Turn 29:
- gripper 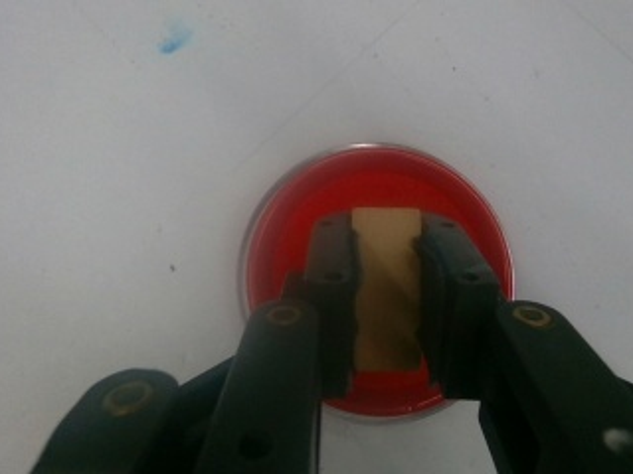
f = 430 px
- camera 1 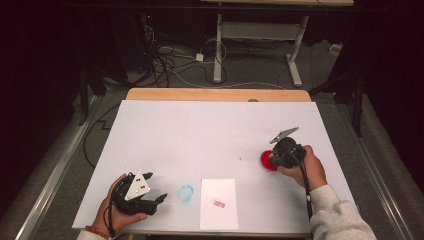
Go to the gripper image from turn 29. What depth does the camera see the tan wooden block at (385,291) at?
9.4 centimeters.
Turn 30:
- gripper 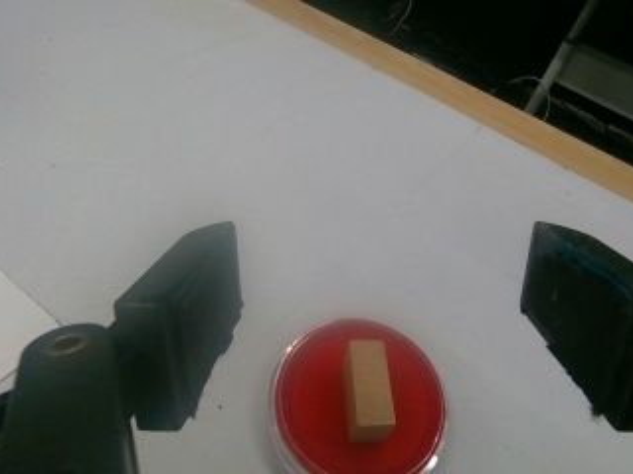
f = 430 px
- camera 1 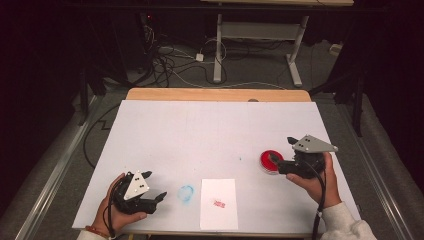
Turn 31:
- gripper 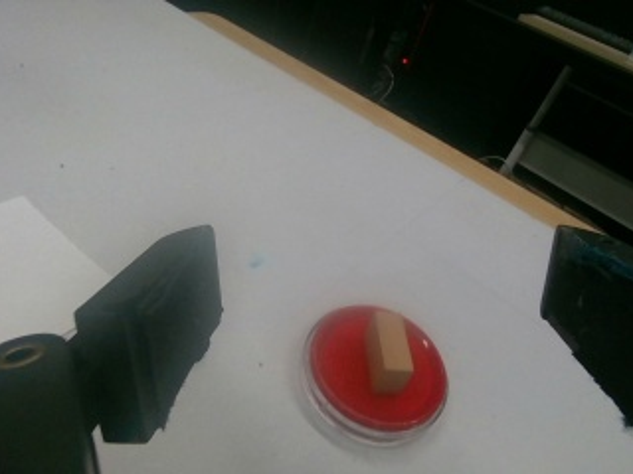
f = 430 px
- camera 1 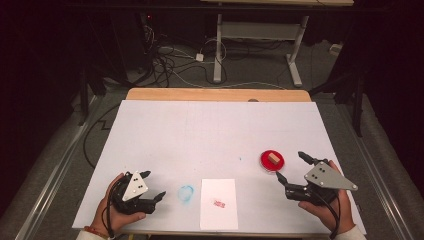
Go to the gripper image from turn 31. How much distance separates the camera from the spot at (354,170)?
40.2 centimeters.
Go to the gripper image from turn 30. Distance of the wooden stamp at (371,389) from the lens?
16.5 centimeters.
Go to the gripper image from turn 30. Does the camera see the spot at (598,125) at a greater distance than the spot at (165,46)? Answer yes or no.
Yes.
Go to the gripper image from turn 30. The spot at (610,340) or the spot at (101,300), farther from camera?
The spot at (101,300).
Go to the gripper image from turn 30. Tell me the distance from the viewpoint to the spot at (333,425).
17.7 centimeters.
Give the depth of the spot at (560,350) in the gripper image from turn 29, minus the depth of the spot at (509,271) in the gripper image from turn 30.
-20.5 centimeters.
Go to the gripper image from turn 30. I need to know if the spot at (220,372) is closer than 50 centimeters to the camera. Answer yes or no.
Yes.
